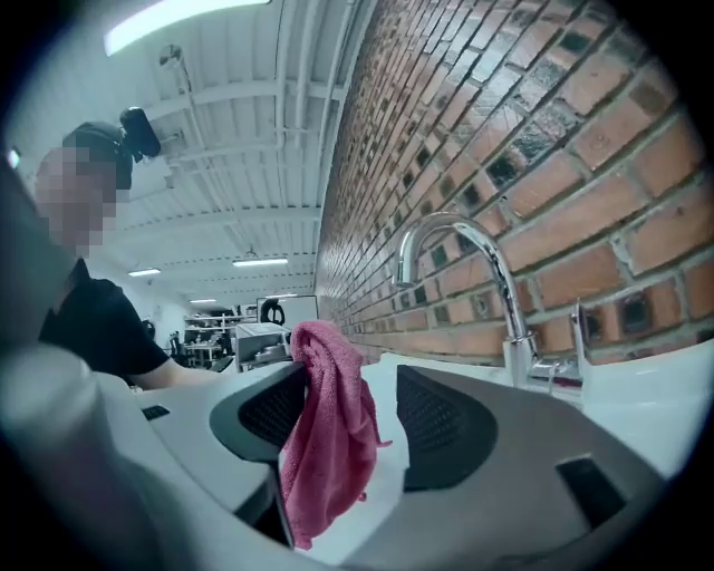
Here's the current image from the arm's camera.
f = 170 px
The camera is separated from pixel (214, 174) by 1527 mm.
The extra depth of pixel (322, 187) over pixel (480, 194) is 1965 mm.
The depth of pixel (276, 354) is 192 mm.
Pixel (416, 157) is at a depth of 362 mm.
The estimated depth of pixel (229, 278) from the camera is 3604 mm.
